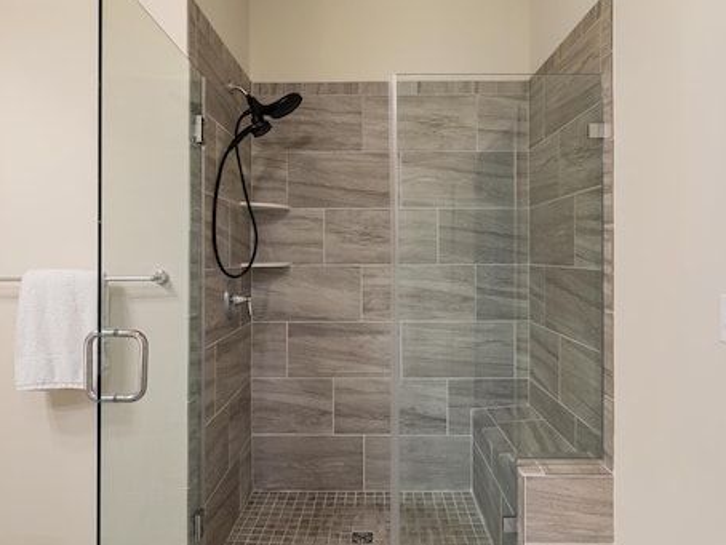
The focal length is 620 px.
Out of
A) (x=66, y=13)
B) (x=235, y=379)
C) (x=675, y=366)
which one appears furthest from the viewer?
(x=235, y=379)

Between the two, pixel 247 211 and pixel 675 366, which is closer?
pixel 675 366

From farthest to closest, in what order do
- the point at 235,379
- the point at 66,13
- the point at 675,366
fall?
the point at 235,379 → the point at 66,13 → the point at 675,366

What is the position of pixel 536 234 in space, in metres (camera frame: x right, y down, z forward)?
(0.62, -0.14, 2.30)

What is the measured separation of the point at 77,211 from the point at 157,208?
51 cm

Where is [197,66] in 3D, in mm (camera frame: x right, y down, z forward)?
(-605, -751, 2226)

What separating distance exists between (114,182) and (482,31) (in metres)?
2.45

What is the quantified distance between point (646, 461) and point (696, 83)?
109 cm

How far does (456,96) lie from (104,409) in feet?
5.07

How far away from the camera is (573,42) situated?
259cm

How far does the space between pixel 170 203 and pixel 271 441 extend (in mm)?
1769

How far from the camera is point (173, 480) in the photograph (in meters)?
1.97

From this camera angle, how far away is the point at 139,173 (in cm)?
168

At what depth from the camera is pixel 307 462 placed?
3289 mm

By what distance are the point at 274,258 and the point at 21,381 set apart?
1526 mm

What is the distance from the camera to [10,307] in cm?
212

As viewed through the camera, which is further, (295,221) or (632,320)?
(295,221)

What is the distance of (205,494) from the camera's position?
229 cm

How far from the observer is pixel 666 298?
180cm

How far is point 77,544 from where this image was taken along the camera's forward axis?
6.95 feet

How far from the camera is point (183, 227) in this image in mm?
2057

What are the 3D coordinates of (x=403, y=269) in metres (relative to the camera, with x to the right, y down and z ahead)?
(0.14, -0.01, 2.24)

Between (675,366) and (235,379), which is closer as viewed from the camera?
(675,366)
